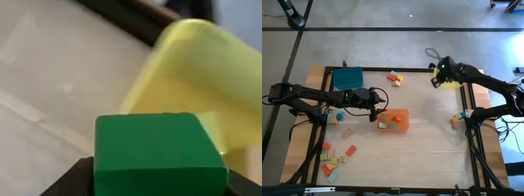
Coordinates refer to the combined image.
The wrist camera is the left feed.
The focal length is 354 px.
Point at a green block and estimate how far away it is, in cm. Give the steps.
Location: (155, 185)
Edge pixels: (95, 191), (226, 187)
Apparent size = √((226 - 95)² + (191 - 187)²) = 131 px
Real size ≈ 3.1 cm
Distance from the camera = focal length × real size / apparent size = 354 × 3.1 / 131 = 8.4 cm
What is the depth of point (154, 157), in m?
0.085
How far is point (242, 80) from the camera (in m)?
0.220
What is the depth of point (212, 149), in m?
0.088
